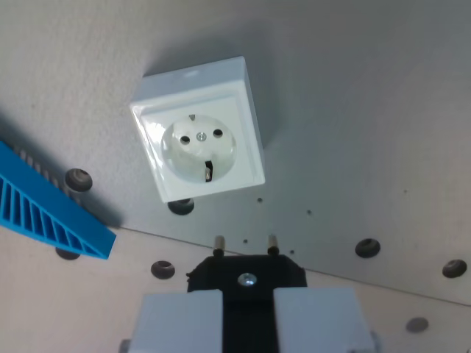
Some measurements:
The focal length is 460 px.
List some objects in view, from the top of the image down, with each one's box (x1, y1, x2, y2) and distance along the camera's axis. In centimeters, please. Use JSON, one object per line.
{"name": "white power socket", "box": [130, 57, 265, 202], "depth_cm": 24.8}
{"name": "blue plastic part", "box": [0, 142, 116, 259], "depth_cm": 28.3}

